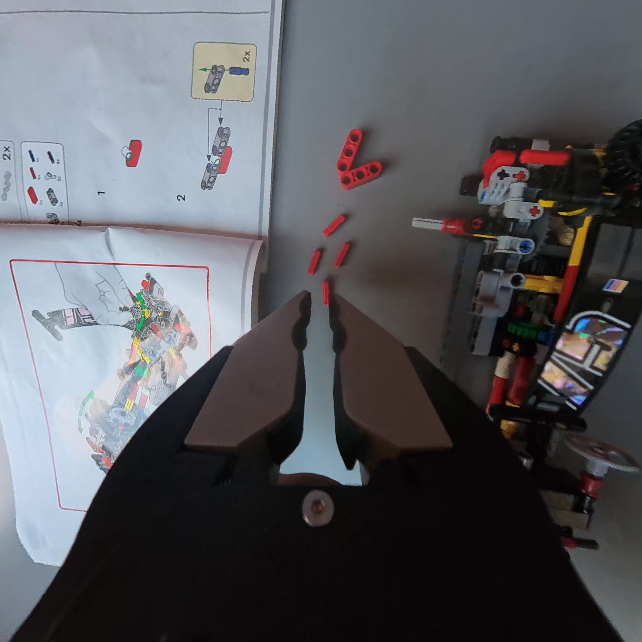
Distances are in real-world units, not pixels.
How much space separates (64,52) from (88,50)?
1.6 cm

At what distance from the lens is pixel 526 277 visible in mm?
131

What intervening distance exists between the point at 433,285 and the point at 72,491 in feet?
0.98

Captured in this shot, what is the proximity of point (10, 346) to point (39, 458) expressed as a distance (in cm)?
8.8

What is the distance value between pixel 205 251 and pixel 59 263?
3.90 inches

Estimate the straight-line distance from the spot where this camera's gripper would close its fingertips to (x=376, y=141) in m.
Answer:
0.09

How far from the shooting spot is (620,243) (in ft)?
0.32

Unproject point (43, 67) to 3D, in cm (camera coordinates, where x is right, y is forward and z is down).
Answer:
(-16.9, 16.4, -15.5)

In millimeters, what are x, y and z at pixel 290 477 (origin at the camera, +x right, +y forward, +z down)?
(-21, 189, 110)

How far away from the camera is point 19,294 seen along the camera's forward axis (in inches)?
6.81

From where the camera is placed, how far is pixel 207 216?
0.549ft

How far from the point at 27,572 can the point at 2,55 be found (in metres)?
0.39

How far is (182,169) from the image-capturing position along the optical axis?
164 mm

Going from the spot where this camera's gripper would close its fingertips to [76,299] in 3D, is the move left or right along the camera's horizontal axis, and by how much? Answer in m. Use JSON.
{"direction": "left", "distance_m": 0.157}

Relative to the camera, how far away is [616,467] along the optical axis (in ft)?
0.36

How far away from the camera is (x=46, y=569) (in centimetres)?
22.6

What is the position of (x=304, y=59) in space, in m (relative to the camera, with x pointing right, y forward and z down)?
(-0.009, 0.152, -0.148)

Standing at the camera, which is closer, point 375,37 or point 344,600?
point 344,600

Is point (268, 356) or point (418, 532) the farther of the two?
point (268, 356)

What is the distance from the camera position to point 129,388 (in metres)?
0.18

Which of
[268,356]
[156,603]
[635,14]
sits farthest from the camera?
[635,14]

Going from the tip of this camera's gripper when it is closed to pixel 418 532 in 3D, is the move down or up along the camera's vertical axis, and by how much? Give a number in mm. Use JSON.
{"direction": "down", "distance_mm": 52}

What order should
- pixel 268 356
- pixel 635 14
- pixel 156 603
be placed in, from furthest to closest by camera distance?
pixel 635 14 → pixel 268 356 → pixel 156 603

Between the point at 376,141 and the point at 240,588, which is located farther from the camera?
the point at 376,141

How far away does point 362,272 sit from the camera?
16.5cm

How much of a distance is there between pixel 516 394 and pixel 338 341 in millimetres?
106

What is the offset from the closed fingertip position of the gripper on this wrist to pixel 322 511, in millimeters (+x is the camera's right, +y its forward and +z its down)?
(1, -100, 52)
